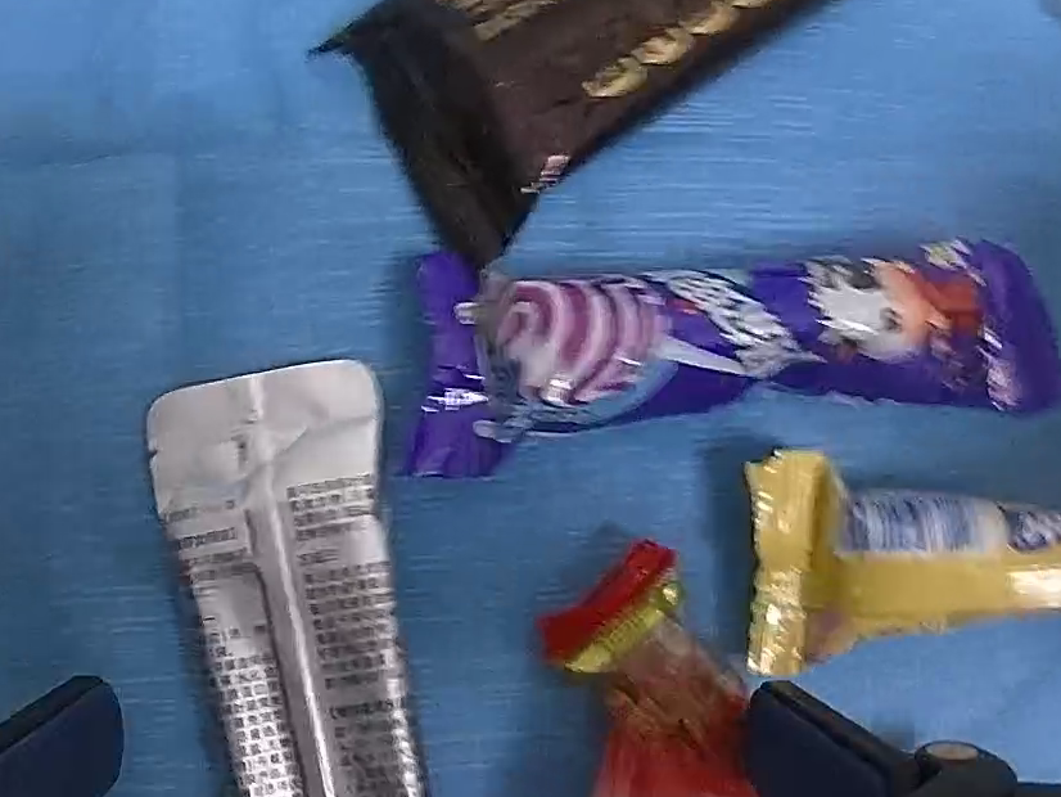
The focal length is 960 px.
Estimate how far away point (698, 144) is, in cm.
17.4
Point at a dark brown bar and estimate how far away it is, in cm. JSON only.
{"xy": [618, 8], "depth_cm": 16.2}
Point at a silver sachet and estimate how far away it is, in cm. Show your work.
Pixel: (296, 627)
Endpoints: (209, 678), (403, 654)
Size in the image = √((403 - 209)² + (678 - 654)²) = 195 px
True size ≈ 3.4 cm
Depth = focal length × true size / size in the image = 960 × 3.4 / 195 = 16.7 cm
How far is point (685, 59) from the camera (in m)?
0.163
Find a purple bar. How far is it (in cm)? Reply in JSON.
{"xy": [734, 355], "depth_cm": 15.3}
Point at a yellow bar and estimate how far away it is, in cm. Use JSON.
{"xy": [988, 562], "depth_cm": 15.4}
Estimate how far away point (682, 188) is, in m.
0.173
